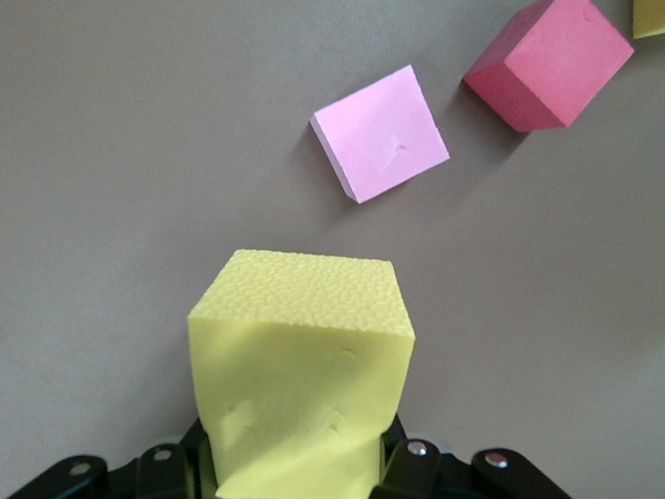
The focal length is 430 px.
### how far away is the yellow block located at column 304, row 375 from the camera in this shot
118 mm

